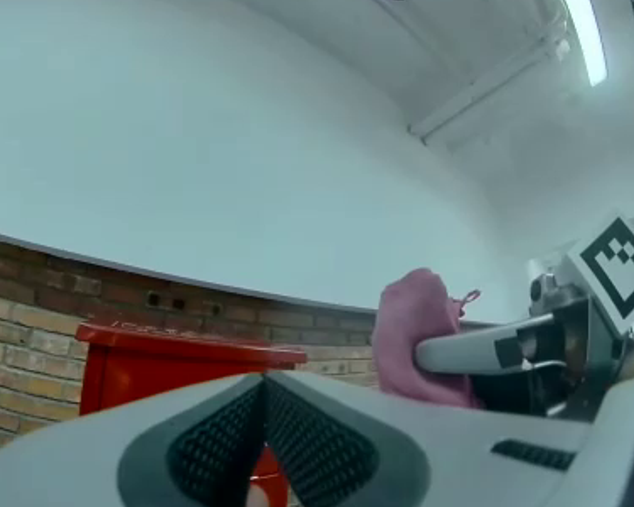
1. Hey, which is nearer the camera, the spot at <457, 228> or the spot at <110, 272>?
spot at <110, 272>
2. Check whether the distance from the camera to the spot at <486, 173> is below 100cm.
No.
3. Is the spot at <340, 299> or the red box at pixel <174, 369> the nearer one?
red box at pixel <174, 369>
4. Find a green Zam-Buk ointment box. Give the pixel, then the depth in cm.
No green Zam-Buk ointment box visible.
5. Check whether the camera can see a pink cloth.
Yes.
